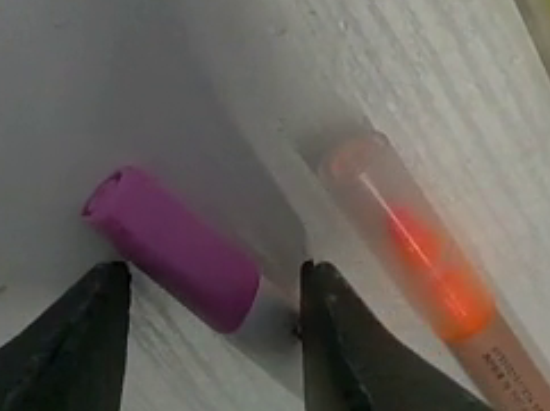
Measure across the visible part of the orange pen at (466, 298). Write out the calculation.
True span ≈ 1.3 cm
Edge pixels: (429, 325), (487, 284)
Span in the image = √((487 − 429)² + (325 − 284)²) = 71 px
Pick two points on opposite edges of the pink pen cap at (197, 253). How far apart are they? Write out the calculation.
True span ≈ 1.2 cm
Edge pixels: (168, 290), (216, 230)
Span in the image = √((216 − 168)² + (290 − 230)²) = 77 px
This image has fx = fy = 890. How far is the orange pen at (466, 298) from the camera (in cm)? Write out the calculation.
Depth = focal length × true span ÷ span in the image = 890 × 1.3 ÷ 71 = 16.3 cm
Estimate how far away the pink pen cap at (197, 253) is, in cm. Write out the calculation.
Depth = focal length × true span ÷ span in the image = 890 × 1.2 ÷ 77 = 13.9 cm
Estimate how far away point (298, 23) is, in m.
0.14
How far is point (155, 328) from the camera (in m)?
0.15
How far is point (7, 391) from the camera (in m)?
0.09
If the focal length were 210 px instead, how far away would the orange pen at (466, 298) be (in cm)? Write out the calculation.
Depth = focal length × true span ÷ span in the image = 210 × 1.3 ÷ 71 = 3.8 cm
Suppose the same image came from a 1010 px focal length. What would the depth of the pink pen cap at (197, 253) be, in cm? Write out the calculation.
Depth = focal length × true span ÷ span in the image = 1010 × 1.2 ÷ 77 = 15.7 cm
